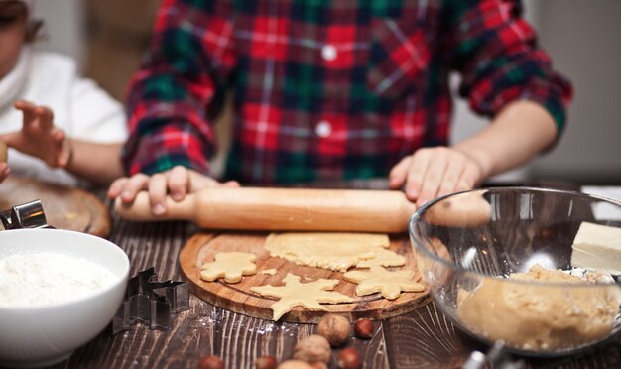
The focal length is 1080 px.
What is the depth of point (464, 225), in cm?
107.8
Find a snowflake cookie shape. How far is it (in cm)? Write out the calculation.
Location: (301, 295)
Edge pixels: (250, 290), (351, 298)
Size in the image = √((351 − 250)² + (298 − 290)²) = 101 px
True size ≈ 9.6 cm
Depth = focal length × true size / size in the image = 1080 × 9.6 / 101 = 102.7 cm
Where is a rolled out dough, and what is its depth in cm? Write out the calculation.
Location: (333, 249)
Edge pixels: (265, 244), (405, 259)
Size in the image = √((405 − 265)² + (259 − 244)²) = 141 px
True size ≈ 14.7 cm
Depth = focal length × true size / size in the image = 1080 × 14.7 / 141 = 112.6 cm
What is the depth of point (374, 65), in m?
1.466
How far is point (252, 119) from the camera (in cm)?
150.4
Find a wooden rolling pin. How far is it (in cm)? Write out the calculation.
Location: (282, 210)
Edge pixels: (115, 207), (413, 210)
Size in the image = √((413 − 115)² + (210 − 207)²) = 298 px
True size ≈ 32.0 cm
Depth = focal length × true size / size in the image = 1080 × 32.0 / 298 = 116.0 cm
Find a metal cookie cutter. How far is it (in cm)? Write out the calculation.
Location: (151, 302)
Edge pixels: (112, 319), (187, 287)
Size in the image = √((187 − 112)² + (319 − 287)²) = 82 px
True size ≈ 7.5 cm
Depth = focal length × true size / size in the image = 1080 × 7.5 / 82 = 98.8 cm
